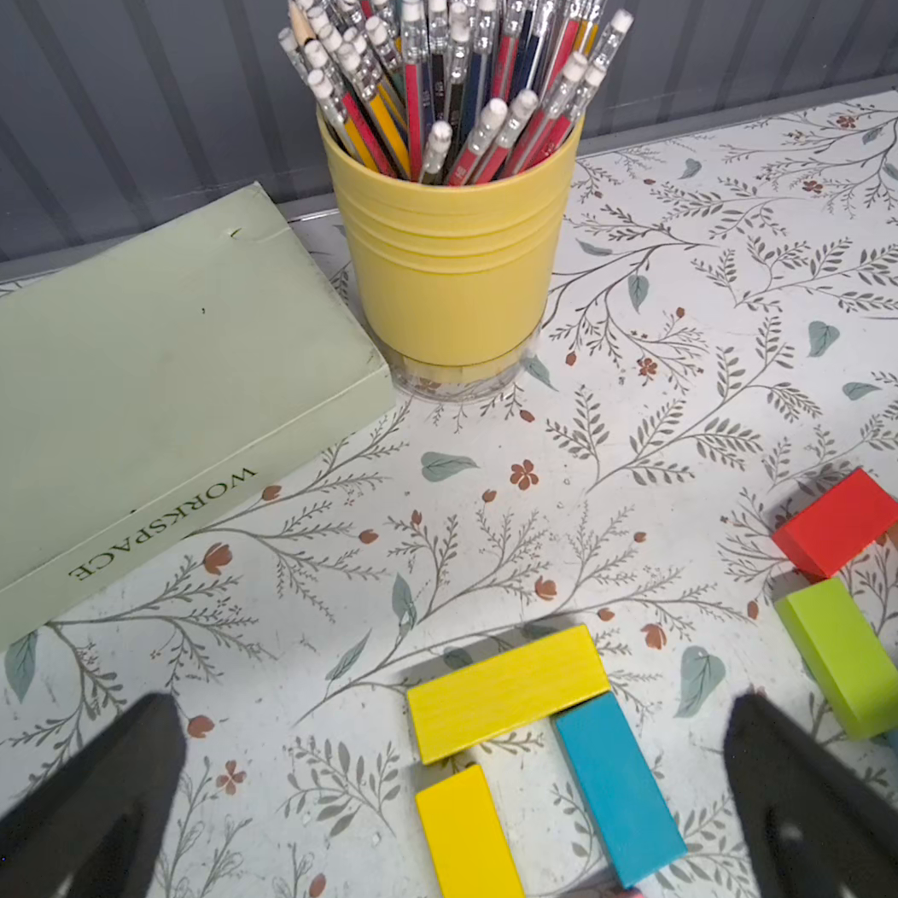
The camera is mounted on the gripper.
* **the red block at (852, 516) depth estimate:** 30 centimeters.
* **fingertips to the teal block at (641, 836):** 20 centimeters.
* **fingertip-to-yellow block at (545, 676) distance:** 19 centimeters.
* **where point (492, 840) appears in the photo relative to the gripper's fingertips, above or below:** Below.
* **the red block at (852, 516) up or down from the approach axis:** Down.
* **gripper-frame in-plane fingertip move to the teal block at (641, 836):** Right by 8 centimeters / down by 17 centimeters.
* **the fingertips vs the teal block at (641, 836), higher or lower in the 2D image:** Higher.
